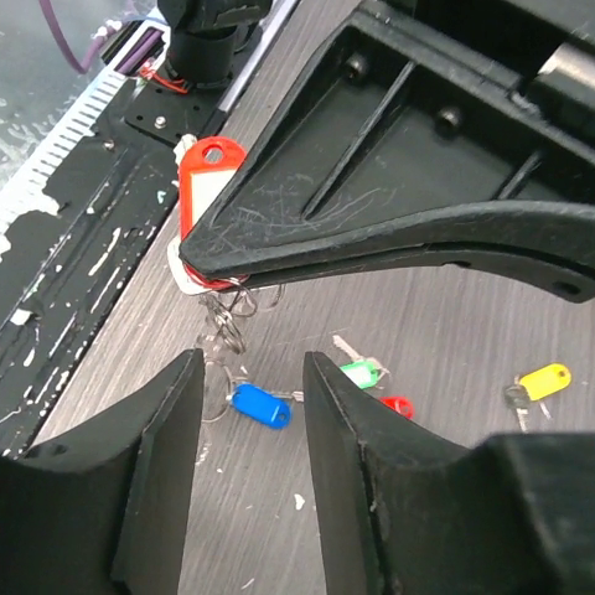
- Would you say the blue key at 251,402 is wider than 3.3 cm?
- no
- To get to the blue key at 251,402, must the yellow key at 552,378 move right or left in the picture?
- left
